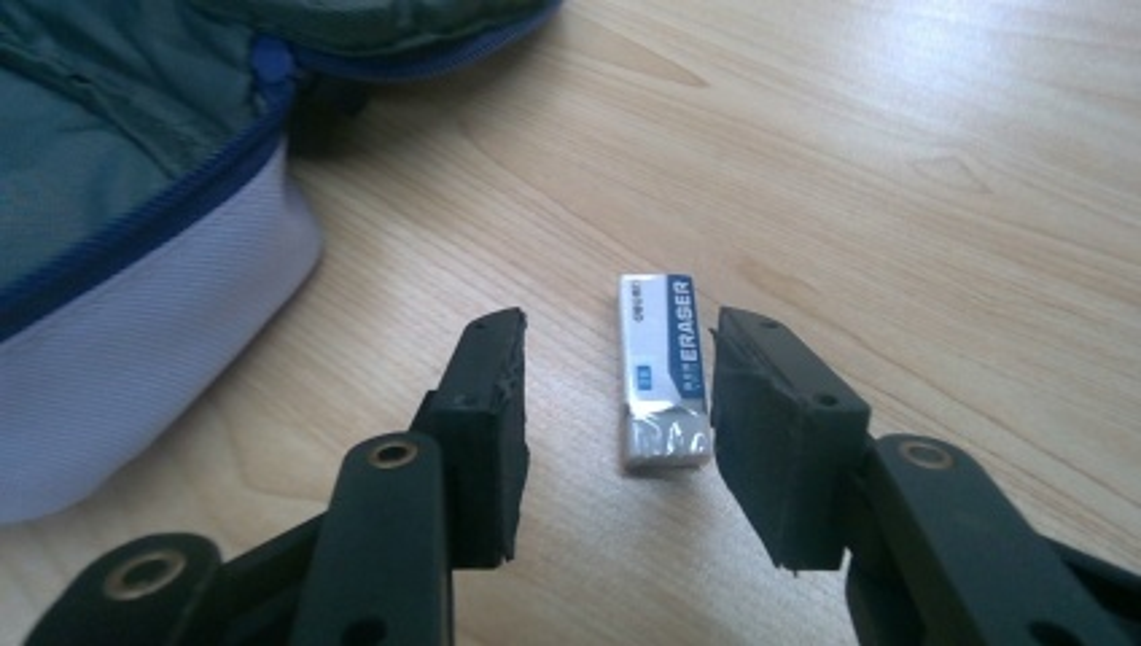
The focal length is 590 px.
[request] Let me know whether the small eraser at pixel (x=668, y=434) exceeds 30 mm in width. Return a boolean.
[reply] false
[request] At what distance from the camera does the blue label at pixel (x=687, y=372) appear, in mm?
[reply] Roughly 127 mm from the viewpoint.
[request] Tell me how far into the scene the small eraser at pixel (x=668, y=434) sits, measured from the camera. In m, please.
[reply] Looks like 0.122 m.
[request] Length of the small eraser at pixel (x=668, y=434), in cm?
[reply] Around 4.3 cm long.
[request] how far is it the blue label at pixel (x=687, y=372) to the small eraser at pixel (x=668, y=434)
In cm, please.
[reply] roughly 1.4 cm
